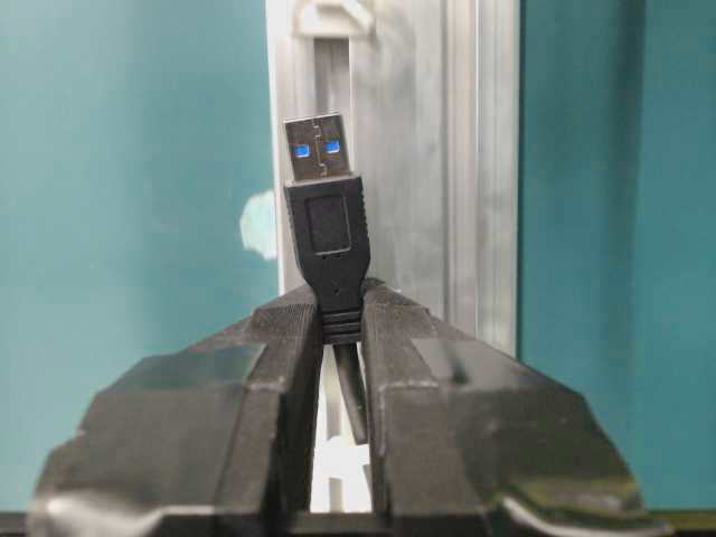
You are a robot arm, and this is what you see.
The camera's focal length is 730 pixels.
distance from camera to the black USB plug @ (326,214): 0.14 m
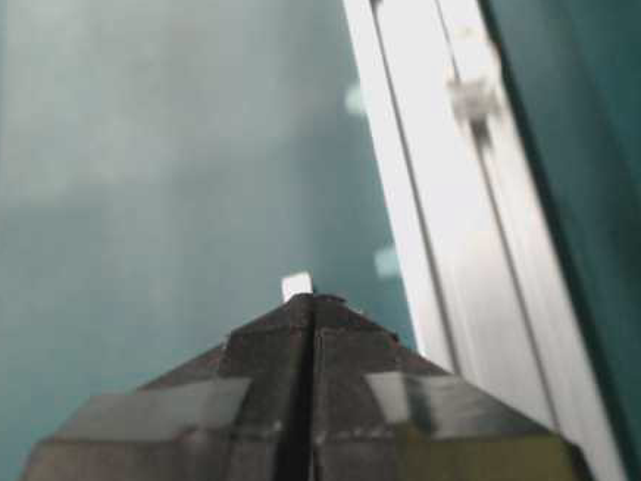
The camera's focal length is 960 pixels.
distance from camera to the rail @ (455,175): 0.40 m
